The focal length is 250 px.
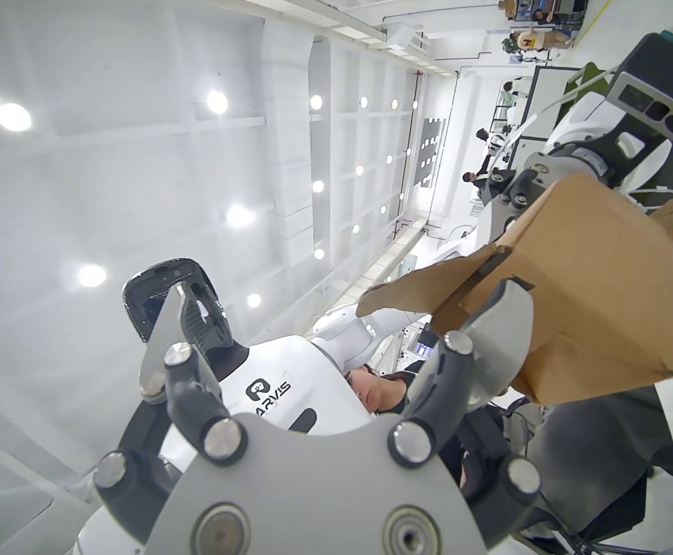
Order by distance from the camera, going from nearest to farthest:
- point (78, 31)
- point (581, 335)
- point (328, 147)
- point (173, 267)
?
1. point (581, 335)
2. point (173, 267)
3. point (78, 31)
4. point (328, 147)

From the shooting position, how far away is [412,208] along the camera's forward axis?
7205 mm

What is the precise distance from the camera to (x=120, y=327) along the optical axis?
3362 mm

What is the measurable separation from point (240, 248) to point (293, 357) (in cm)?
432.8

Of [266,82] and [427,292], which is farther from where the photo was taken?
[266,82]

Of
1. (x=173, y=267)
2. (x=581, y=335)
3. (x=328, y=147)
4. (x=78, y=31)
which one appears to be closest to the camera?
(x=581, y=335)

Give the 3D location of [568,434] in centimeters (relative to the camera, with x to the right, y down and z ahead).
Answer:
(50.0, 33.7, 45.6)

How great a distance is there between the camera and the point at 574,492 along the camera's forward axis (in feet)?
1.393

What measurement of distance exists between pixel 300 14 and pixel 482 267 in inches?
203.35

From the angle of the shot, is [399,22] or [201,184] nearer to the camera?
[201,184]

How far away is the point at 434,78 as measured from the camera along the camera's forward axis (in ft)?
20.054

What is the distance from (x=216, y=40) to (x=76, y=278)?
11.681 feet

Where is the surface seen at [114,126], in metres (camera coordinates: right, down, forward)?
(-2.345, -1.611, 2.699)

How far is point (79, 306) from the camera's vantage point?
296.2 cm

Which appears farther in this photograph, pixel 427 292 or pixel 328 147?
pixel 328 147

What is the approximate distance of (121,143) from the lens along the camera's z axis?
2.845 meters

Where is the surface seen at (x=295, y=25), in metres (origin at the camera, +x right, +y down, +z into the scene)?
(-0.436, -3.809, 3.701)

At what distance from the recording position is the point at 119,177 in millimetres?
2940

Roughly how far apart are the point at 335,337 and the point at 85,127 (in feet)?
11.809

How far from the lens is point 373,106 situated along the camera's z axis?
550.9cm

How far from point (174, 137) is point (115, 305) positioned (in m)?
2.361

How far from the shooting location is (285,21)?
3582mm

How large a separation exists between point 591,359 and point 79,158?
393.3 centimetres
